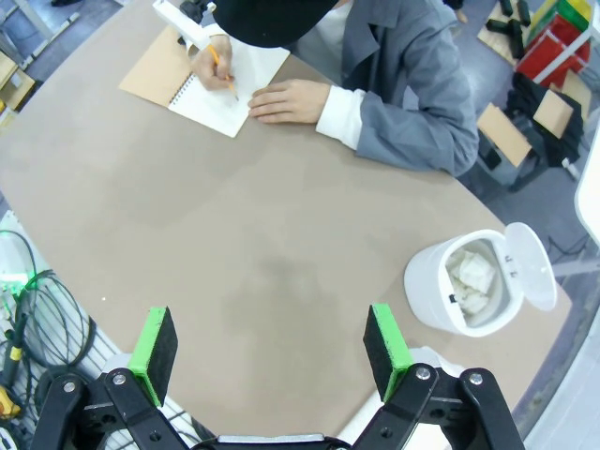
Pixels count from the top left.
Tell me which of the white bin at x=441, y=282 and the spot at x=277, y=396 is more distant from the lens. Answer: spot at x=277, y=396
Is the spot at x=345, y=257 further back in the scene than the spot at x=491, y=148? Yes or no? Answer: no
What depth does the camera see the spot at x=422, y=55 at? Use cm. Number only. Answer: 46.4
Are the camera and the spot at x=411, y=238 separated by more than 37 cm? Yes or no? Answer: yes
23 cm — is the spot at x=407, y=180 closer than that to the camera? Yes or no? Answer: no
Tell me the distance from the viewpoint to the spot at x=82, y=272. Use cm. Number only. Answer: 50.8
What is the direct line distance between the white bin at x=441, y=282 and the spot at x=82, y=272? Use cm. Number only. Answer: 56.6
